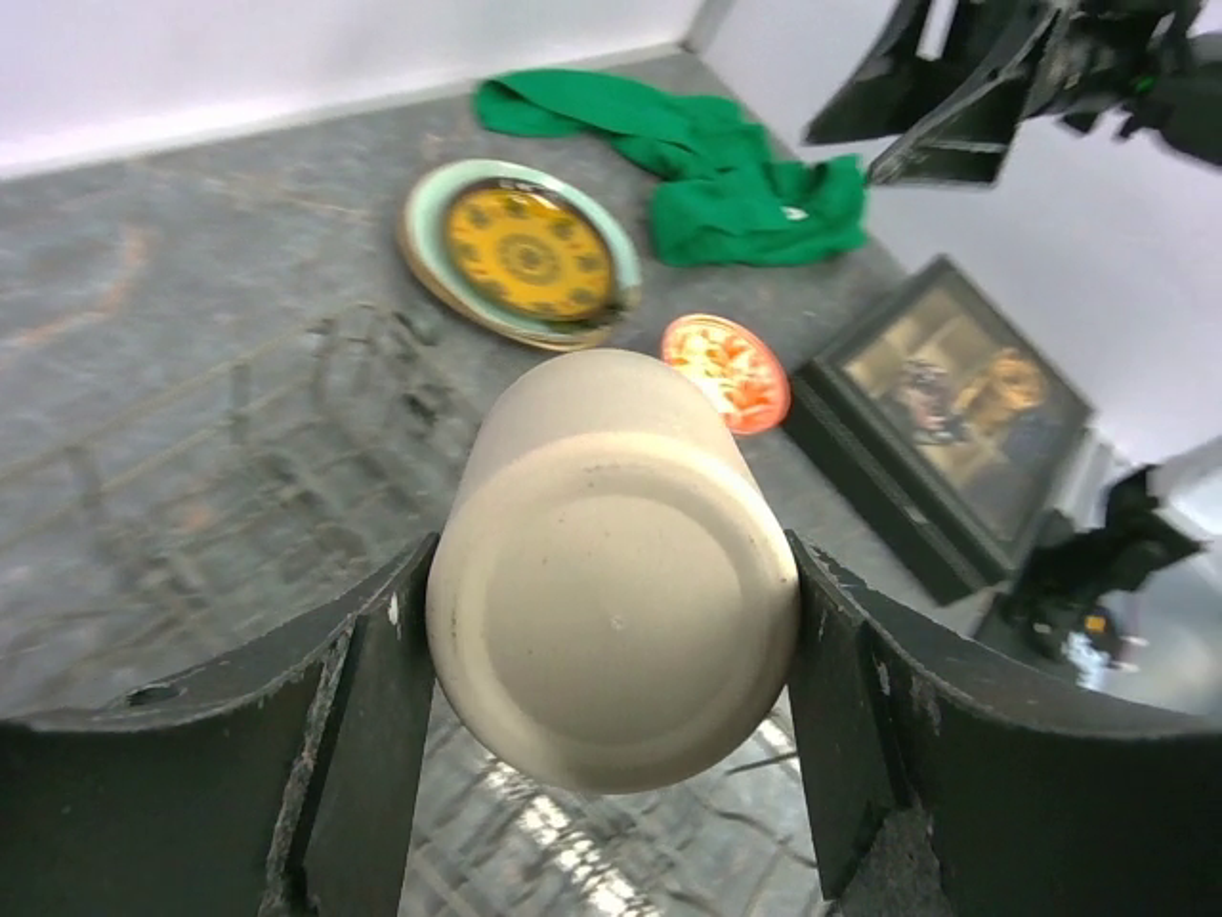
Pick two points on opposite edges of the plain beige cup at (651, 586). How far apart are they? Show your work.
Physical span ≈ 5.9 cm
Endpoints: (447, 523), (796, 632)
Span in the image = √((796 - 447)² + (632 - 523)²) = 366 px
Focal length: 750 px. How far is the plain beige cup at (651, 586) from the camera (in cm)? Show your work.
Depth = focal length × physical span / span in the image = 750 × 5.9 / 366 = 12.1 cm
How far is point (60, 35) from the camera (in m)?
0.463
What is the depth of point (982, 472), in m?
0.682
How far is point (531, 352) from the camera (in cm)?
60.5
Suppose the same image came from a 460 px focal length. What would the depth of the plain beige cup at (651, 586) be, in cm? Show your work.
Depth = focal length × physical span / span in the image = 460 × 5.9 / 366 = 7.4 cm
